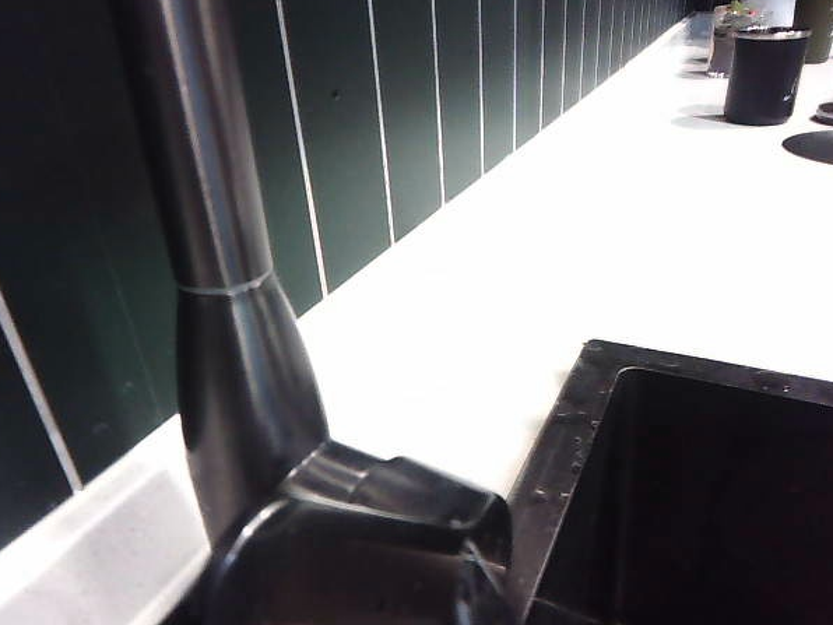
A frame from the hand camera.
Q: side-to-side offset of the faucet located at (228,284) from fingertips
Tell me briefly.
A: 3.8 cm left, roughly.
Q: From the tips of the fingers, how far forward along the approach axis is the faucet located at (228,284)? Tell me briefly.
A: About 7.8 cm along the axis.
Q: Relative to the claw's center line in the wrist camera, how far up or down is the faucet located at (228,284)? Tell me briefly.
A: Roughly 0.9 cm up.
